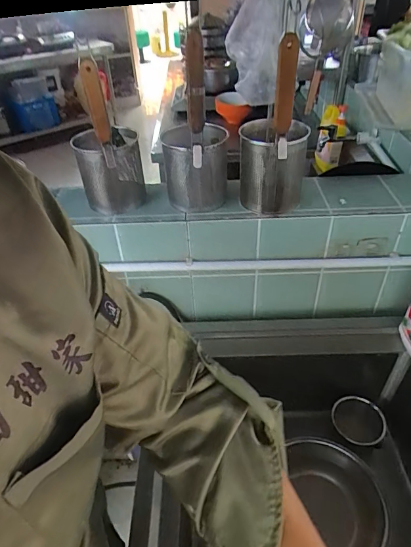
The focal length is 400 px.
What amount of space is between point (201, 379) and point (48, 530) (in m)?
0.162

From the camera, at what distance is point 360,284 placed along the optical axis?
0.889 meters

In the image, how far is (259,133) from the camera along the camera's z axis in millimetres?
771

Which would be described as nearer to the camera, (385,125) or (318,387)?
(318,387)

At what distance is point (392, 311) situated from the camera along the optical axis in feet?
3.014

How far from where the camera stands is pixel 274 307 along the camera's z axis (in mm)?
952

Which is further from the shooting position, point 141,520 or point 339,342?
point 339,342

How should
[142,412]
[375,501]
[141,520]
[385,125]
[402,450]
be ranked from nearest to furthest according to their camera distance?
[142,412]
[141,520]
[375,501]
[402,450]
[385,125]

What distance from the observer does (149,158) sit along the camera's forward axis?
1660 mm

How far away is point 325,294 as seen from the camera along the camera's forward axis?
92.1cm

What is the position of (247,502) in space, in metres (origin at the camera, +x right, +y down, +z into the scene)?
(0.032, 0.174, 0.300)

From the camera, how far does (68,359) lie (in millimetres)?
221

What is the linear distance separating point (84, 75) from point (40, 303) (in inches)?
22.38

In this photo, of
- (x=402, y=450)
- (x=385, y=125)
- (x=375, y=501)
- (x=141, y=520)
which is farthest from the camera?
(x=385, y=125)

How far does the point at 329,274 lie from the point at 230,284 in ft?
0.736

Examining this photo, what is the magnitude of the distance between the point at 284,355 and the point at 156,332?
0.587 m

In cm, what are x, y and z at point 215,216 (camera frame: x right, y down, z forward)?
(1.9, -11.8, 81.0)

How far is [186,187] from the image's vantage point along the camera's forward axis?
81.4 cm

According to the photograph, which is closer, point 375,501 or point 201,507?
point 201,507

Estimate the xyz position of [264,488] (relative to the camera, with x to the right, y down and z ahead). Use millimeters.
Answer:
(45, 164, 302)

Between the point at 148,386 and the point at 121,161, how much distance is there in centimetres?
62.9

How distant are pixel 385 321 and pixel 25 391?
0.862 metres

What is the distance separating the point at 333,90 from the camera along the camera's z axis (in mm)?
1262
